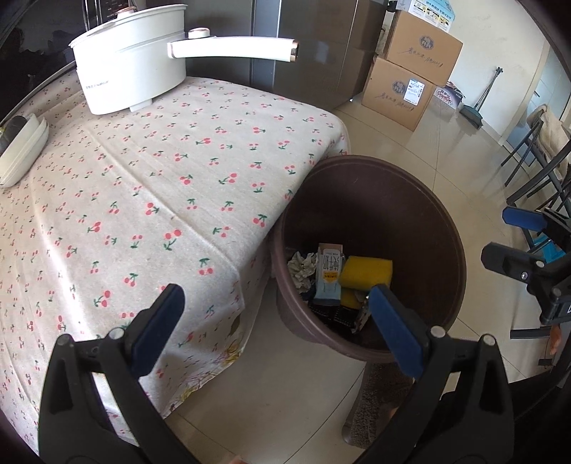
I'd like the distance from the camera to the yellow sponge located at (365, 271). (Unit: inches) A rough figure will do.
14 inches.
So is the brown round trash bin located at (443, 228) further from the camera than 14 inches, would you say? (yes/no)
No.
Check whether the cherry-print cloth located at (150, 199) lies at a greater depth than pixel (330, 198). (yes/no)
No.
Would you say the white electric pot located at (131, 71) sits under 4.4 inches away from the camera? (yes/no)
No.
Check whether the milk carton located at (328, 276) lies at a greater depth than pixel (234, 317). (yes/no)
Yes.
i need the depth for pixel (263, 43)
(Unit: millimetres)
236 millimetres.
